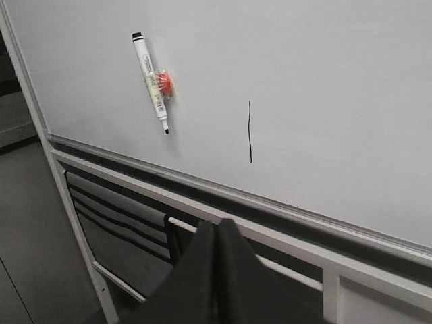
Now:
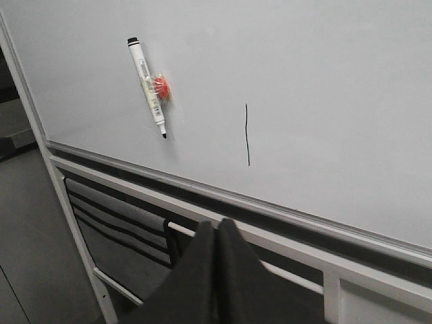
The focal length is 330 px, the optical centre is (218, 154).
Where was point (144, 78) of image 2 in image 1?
[148, 73]
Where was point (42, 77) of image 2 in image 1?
[45, 70]
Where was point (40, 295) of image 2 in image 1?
[39, 288]
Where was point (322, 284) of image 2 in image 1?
[321, 281]
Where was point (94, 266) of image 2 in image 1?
[94, 260]
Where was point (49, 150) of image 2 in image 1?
[50, 143]
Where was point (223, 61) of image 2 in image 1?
[227, 58]
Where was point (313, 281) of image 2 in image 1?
[312, 278]
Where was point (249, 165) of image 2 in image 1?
[251, 161]
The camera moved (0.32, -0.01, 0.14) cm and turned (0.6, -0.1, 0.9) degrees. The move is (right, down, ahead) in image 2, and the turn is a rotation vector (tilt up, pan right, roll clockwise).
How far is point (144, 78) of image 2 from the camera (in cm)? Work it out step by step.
In image 1: (148, 73)
Lens distortion: small
Corrected for the turn = (148, 73) rotated by (-0.6, 0.1, -0.9) degrees = (148, 78)
Disparity in x = 148 - 144 = 4 px, too small to triangulate
Depth: about 43.1 cm
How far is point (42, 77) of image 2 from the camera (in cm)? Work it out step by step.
In image 1: (45, 70)
Lens distortion: small
Corrected for the turn = (45, 70) rotated by (-0.6, 0.1, -0.9) degrees = (45, 76)
Disparity in x = 45 - 42 = 3 px, too small to triangulate
Depth: about 68.1 cm
